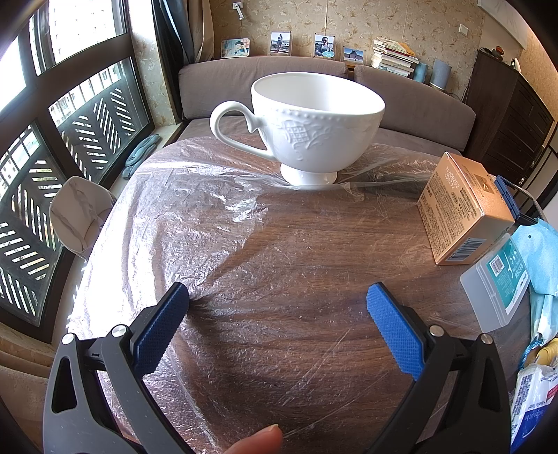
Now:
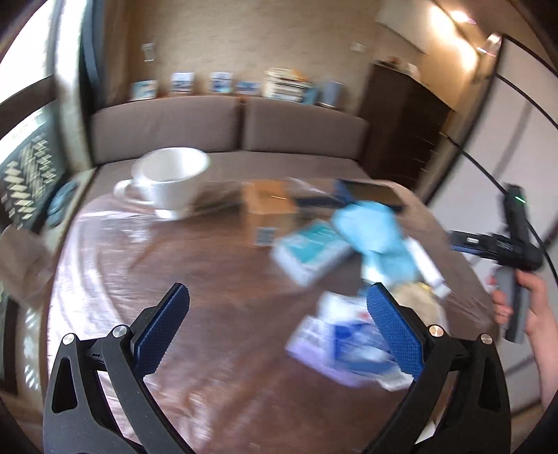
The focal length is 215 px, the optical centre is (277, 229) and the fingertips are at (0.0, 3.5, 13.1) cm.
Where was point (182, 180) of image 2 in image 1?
[346, 116]
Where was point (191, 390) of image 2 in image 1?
out of view
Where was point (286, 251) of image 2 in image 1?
[484, 279]
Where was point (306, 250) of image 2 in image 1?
[505, 282]
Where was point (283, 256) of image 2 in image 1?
[477, 285]
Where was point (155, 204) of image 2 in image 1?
[280, 154]
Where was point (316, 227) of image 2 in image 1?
[506, 244]
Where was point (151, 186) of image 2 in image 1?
[287, 116]
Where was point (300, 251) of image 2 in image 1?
[500, 283]
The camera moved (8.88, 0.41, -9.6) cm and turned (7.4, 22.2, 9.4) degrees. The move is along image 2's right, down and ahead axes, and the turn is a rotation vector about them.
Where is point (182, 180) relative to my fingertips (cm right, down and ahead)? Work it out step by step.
Match in image 1: (346, 116)
Lens distortion: too large to triangulate
Depth by eye ≈ 20.0 cm
Right of the camera ≈ -9.7 cm
Down from the camera ≈ -5.0 cm
From the fingertips = (right, down, depth) − fingertips = (-9.7, -5.0, 20.0) − (0.0, 3.5, 13.1) = (-9.7, -8.5, 6.9) cm
Between the fingers? no
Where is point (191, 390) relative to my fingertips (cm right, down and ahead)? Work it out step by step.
Match in image 1: out of view, so can't triangulate
Depth by eye ≈ 12.5 cm
Right of the camera ≈ -6.8 cm
Down from the camera ≈ 12.8 cm
From the fingertips = (right, down, depth) − fingertips = (-6.8, 12.8, 12.5) − (0.0, 3.5, 13.1) = (-6.8, 9.3, -0.6) cm
Between the fingers? no
